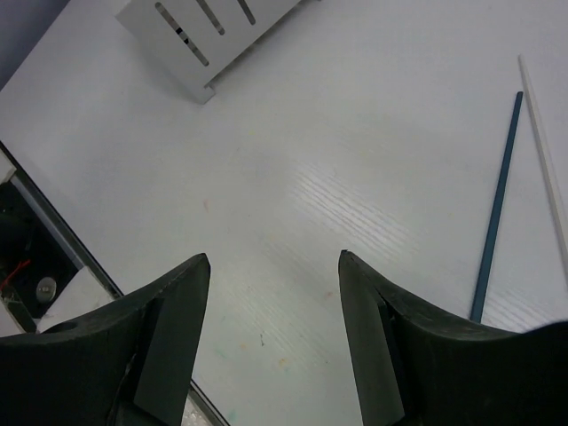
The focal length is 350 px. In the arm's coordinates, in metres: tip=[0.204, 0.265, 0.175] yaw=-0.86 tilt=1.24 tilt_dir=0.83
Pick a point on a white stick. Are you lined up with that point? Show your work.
White stick: pixel (546, 168)
Going straight down, the gripper lands at: (342, 298)
Gap right in the image ~ 0.158 m
Gap up in the image ~ 0.084 m
Image right, in the arm's axes = (cos(yaw), sin(yaw)) = (cos(-0.86), sin(-0.86)) = (0.652, -0.758)
Image up, in the arm's axes = (-sin(yaw), cos(yaw)) = (0.758, 0.652)
Move = gap right * image right + gap up * image up = 0.158 * (0.652, -0.758) + 0.084 * (0.758, 0.652) = (0.167, -0.065) m
Goal = tip + move = (0.204, 0.265) + (0.167, -0.065) = (0.371, 0.200) m
Length of the move = sqrt(0.167**2 + (-0.065)**2) = 0.179 m
Lined up (within 0.02 m)? 0.179 >= 0.02, so no
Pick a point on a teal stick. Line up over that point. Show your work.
Teal stick: pixel (497, 204)
Going straight down, the gripper lands at: (342, 298)
Gap right in the image ~ 0.122 m
Gap up in the image ~ 0.062 m
Image right, in the arm's axes = (cos(yaw), sin(yaw)) = (cos(-0.86), sin(-0.86)) = (0.652, -0.758)
Image up, in the arm's axes = (-sin(yaw), cos(yaw)) = (0.758, 0.652)
Move = gap right * image right + gap up * image up = 0.122 * (0.652, -0.758) + 0.062 * (0.758, 0.652) = (0.127, -0.052) m
Goal = tip + move = (0.204, 0.265) + (0.127, -0.052) = (0.331, 0.213) m
Length of the move = sqrt(0.127**2 + (-0.052)**2) = 0.137 m
Lined up already (within 0.02 m)? 0.137 >= 0.02, so no
